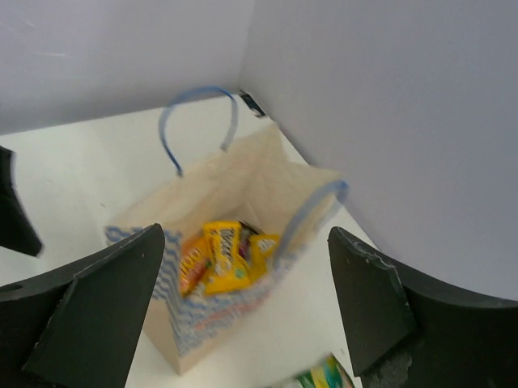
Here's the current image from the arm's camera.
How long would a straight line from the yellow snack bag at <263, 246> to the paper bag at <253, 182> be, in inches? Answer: 4.3 inches
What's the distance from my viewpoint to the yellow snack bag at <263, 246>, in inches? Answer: 20.7 inches
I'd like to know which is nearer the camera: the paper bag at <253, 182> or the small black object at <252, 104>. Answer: the paper bag
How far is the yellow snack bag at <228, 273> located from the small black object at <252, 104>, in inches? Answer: 23.2 inches
